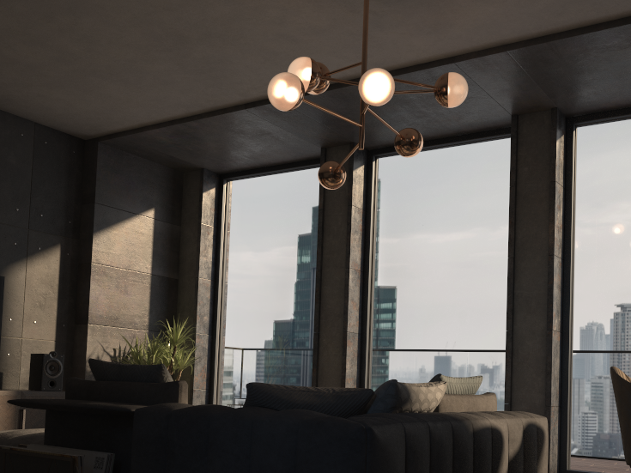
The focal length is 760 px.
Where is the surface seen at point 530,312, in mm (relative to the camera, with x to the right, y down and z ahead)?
(1740, 611, 6119)

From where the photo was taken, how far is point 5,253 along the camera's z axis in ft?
22.6

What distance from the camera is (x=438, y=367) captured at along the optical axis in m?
6.76

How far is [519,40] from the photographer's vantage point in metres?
5.32

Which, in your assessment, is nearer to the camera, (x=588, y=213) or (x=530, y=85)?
(x=530, y=85)

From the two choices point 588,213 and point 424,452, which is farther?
point 588,213

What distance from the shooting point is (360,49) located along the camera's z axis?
555 centimetres

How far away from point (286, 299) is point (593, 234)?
3.11m

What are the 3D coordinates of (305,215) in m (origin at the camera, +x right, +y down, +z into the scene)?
(-0.11, -0.20, 7.91)

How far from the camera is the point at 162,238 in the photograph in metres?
8.27

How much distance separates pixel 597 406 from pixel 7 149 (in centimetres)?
558

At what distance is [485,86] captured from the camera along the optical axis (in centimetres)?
596

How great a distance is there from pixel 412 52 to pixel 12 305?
13.6ft

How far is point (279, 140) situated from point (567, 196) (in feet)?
8.85

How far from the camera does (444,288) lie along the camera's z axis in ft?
22.6

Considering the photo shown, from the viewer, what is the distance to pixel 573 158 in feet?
21.1

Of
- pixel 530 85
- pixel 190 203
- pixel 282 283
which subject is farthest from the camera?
pixel 190 203

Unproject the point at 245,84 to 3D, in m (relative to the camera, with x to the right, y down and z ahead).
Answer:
(-0.55, -1.19, 6.24)

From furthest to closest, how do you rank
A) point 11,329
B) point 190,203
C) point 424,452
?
point 190,203 → point 11,329 → point 424,452

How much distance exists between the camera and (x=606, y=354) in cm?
597

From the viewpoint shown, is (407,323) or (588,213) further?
(407,323)

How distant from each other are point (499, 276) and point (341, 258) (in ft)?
4.93

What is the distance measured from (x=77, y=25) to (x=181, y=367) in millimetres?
3483
